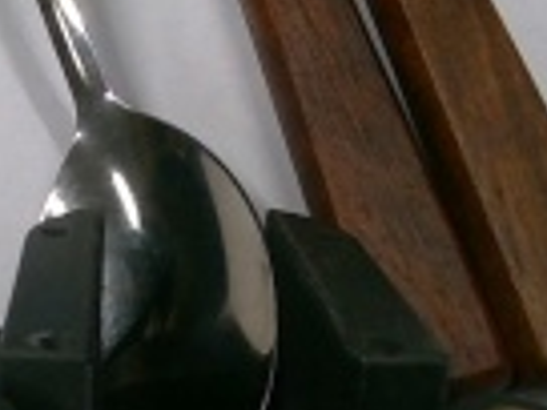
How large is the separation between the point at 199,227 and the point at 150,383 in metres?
0.016

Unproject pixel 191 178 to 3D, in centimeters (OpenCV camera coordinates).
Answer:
(-0.8, -0.3, 8.8)

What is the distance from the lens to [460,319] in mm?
105

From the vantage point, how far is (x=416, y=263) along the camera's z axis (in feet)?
0.355

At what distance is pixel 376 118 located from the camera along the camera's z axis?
0.117 m

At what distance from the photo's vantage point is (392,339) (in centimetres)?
6.8

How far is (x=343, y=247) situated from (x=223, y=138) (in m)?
0.046

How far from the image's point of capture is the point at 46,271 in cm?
7.7

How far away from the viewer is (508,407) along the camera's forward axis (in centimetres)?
6.9

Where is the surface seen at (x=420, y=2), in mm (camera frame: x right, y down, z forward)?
(19, -27, 124)

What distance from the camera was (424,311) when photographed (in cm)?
10.6

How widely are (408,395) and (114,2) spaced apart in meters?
0.089

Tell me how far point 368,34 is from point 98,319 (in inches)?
2.87

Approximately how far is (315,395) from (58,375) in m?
0.022

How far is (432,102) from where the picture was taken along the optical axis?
0.390 ft

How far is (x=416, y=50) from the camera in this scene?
0.122 metres

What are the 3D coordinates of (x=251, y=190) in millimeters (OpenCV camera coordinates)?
(-3, -2, 121)
